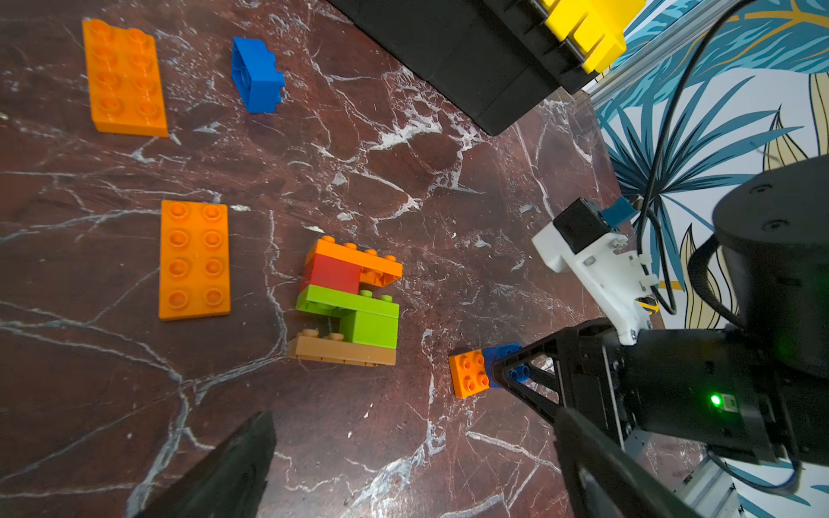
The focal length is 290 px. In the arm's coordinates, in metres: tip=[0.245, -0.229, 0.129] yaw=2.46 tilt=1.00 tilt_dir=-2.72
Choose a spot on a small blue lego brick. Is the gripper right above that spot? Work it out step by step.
Small blue lego brick: at (254, 74)
Where the gripper would land: (306, 403)
Gap right in the image ≈ -0.069 m
Gap up in the image ≈ 0.193 m
Image right, in the arm's axes = (cos(yaw), sin(yaw)) = (cos(2.46), sin(2.46)) = (-0.777, 0.630)
Image up, in the arm's axes = (-sin(yaw), cos(yaw)) = (-0.630, -0.777)
Move = gap right * image right + gap up * image up = -0.069 * (-0.777, 0.630) + 0.193 * (-0.630, -0.777) = (-0.068, -0.193) m
Goal = tip + move = (0.245, -0.229) + (-0.068, -0.193) = (0.177, -0.422) m
Distance to move = sqrt((-0.068)^2 + (-0.193)^2) = 0.205 m
Lined up (within 0.02 m)? 0.205 >= 0.02, so no
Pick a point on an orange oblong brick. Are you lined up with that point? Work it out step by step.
Orange oblong brick: at (381, 270)
Where the gripper would land: (306, 403)
Gap right in the image ≈ 0.032 m
Gap up in the image ≈ 0.081 m
Image right, in the arm's axes = (cos(yaw), sin(yaw)) = (cos(2.46), sin(2.46)) = (-0.777, 0.630)
Image up, in the arm's axes = (-sin(yaw), cos(yaw)) = (-0.630, -0.777)
Move = gap right * image right + gap up * image up = 0.032 * (-0.777, 0.630) + 0.081 * (-0.630, -0.777) = (-0.076, -0.043) m
Goal = tip + move = (0.245, -0.229) + (-0.076, -0.043) = (0.169, -0.272) m
Distance to move = sqrt((-0.076)^2 + (-0.043)^2) = 0.087 m
Lined up (within 0.02 m)? 0.087 >= 0.02, so no
